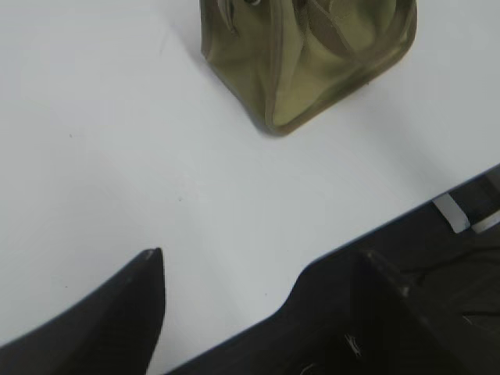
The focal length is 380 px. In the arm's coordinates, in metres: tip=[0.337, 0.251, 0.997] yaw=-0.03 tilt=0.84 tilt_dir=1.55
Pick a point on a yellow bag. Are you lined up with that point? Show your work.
Yellow bag: at (312, 55)
Spot straight below the gripper: (253, 336)
Error right in the picture ~ 0.052 m
Error up in the picture ~ 0.234 m
Picture right, in the arm's axes = (cos(yaw), sin(yaw)) = (cos(-0.03), sin(-0.03)) = (1.000, -0.030)
Picture up, in the arm's axes = (-sin(yaw), cos(yaw)) = (0.030, 1.000)
Move = error right * picture right + error up * picture up = 0.052 * (1.000, -0.030) + 0.234 * (0.030, 1.000) = (0.059, 0.232) m
New position = tip + move = (0.337, 0.251) + (0.059, 0.232) = (0.396, 0.483) m
Length of the move = sqrt(0.059**2 + 0.232**2) = 0.239 m
Lined up (within 0.02 m)? 0.239 >= 0.02, so no
